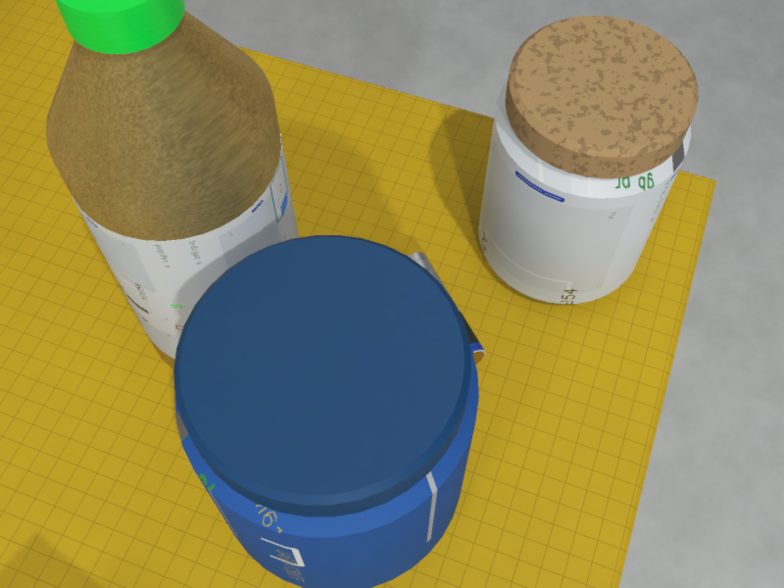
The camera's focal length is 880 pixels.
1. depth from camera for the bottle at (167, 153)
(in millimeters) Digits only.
233
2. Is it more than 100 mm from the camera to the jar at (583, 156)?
Yes
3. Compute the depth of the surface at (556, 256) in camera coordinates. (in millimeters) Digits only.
325
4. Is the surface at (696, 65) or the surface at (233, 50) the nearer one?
surface at (233, 50)
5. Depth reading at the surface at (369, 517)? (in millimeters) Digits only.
235
